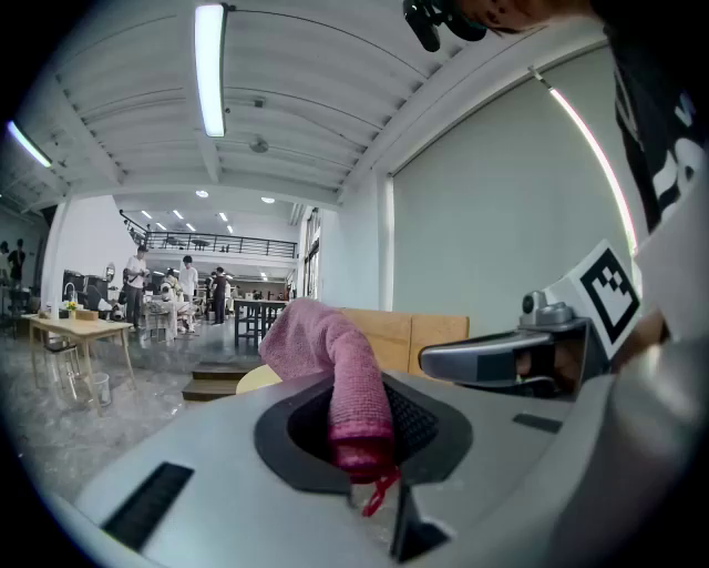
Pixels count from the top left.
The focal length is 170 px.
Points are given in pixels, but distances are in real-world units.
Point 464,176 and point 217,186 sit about 3.00 meters from each other.
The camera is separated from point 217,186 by 1.80 meters.
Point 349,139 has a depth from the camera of 1.60 meters.
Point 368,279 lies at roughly 1.79 meters from the camera.
